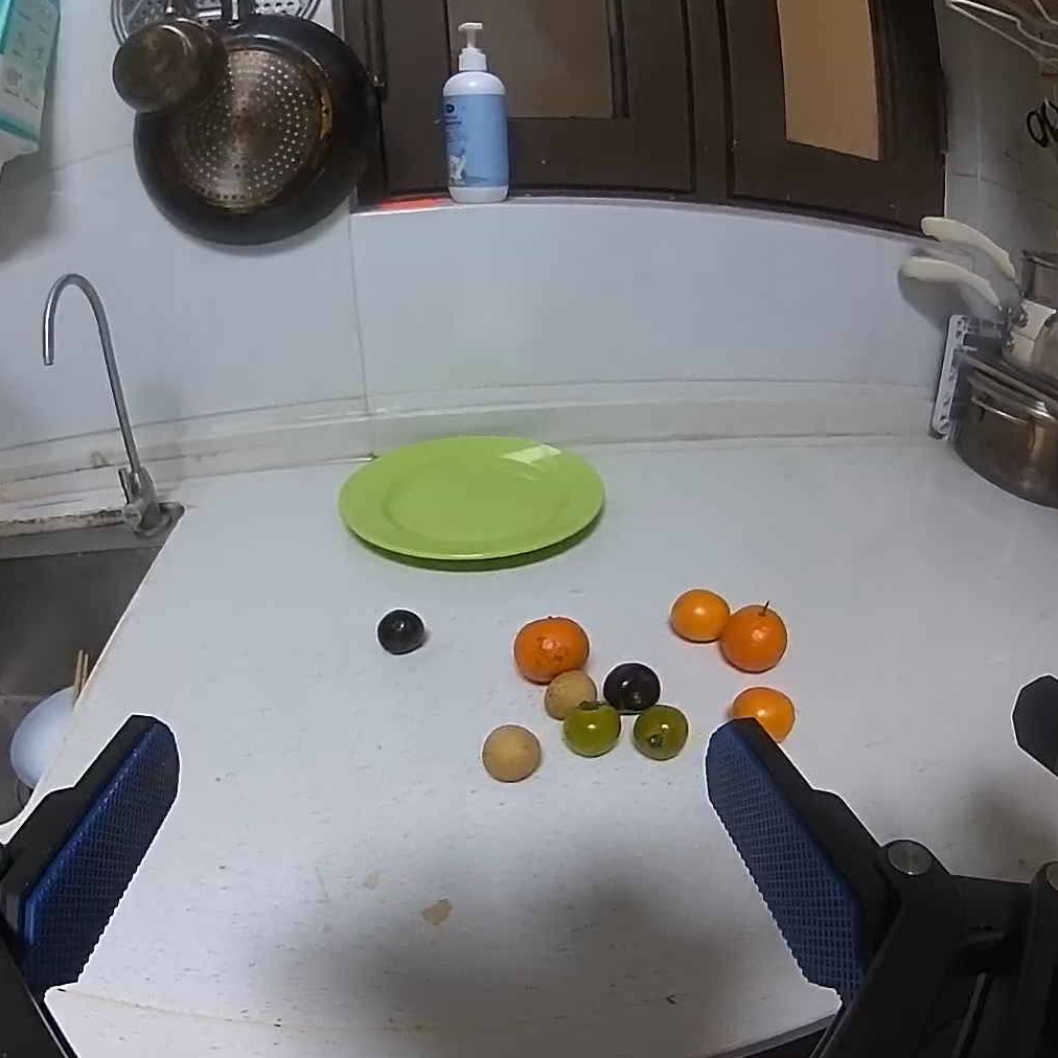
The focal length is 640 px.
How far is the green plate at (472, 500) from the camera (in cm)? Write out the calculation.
Real span: about 21.8 cm
Edges: (337, 502), (604, 502)
Apparent span = 604 - 337 = 267 px
Depth = focal length * real span / apparent span = 640 * 21.8 / 267 = 52.3 cm
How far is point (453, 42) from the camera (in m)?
0.514
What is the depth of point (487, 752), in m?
0.294
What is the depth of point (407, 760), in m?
0.314
